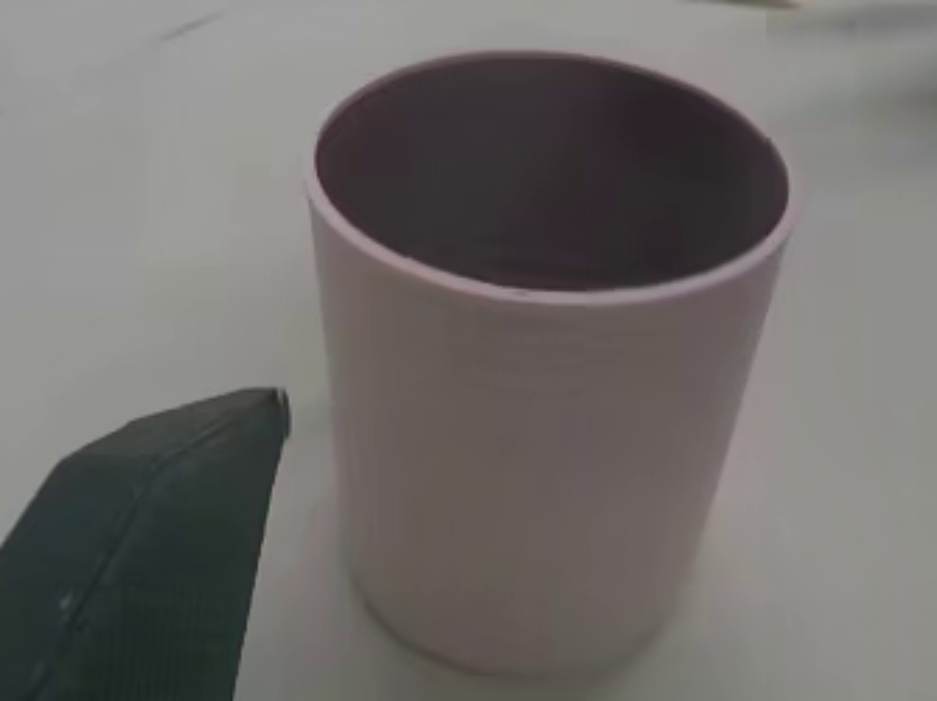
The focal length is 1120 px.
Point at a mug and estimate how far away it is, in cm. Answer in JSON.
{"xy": [548, 346], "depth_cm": 15.7}
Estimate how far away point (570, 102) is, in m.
0.209
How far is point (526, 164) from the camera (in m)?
0.214
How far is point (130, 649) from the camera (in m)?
0.068
